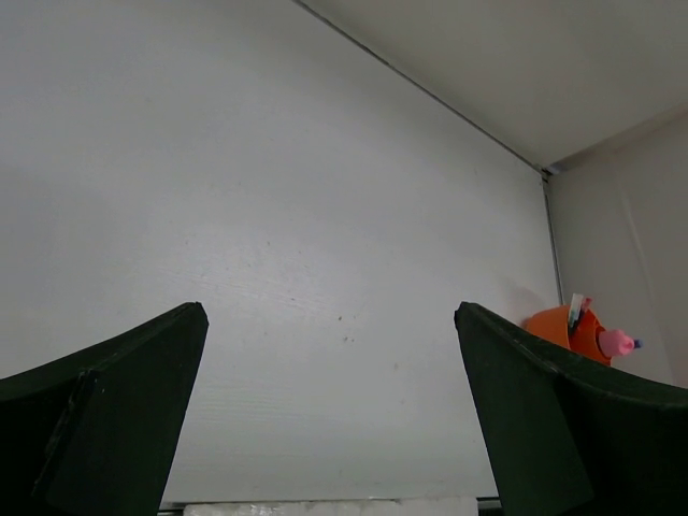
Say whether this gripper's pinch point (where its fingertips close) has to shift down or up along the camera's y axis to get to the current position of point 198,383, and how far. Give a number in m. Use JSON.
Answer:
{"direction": "down", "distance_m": 0.101}

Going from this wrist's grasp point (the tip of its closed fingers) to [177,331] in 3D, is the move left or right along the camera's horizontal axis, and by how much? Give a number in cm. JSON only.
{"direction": "left", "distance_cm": 4.5}

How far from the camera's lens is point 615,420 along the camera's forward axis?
6.3 cm

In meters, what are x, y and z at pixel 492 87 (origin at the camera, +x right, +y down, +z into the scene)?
(0.288, -0.349, 0.825)

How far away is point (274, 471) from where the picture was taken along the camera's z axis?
43.3cm

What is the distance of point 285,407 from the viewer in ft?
1.508

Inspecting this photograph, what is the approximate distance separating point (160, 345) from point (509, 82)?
2.851 ft

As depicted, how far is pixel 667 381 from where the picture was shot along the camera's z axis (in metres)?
0.795

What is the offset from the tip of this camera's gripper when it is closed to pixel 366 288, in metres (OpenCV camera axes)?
(0.032, 0.017, 0.429)

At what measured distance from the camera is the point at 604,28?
2.266 ft

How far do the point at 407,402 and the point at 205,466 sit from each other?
0.275 metres

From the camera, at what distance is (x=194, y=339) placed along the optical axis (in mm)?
139

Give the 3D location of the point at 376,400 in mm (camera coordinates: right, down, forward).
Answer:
(38, 174, 537)

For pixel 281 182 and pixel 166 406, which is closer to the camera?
pixel 166 406

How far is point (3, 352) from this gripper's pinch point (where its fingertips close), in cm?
32.7

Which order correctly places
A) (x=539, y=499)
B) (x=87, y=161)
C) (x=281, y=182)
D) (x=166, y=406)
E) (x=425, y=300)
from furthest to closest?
(x=425, y=300)
(x=281, y=182)
(x=87, y=161)
(x=166, y=406)
(x=539, y=499)

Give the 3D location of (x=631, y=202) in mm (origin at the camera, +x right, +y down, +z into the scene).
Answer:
(635, -137, 930)

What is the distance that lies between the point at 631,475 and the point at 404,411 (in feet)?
1.724

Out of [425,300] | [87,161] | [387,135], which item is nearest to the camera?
[87,161]

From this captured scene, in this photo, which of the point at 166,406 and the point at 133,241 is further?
the point at 133,241

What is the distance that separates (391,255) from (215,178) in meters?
0.274

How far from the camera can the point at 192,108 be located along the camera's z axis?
49.5 cm

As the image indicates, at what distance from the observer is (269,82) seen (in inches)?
22.72

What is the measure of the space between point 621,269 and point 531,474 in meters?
0.988

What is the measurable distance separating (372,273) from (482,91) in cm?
49.2

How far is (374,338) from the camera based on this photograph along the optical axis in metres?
0.563

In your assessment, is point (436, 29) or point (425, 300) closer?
point (425, 300)
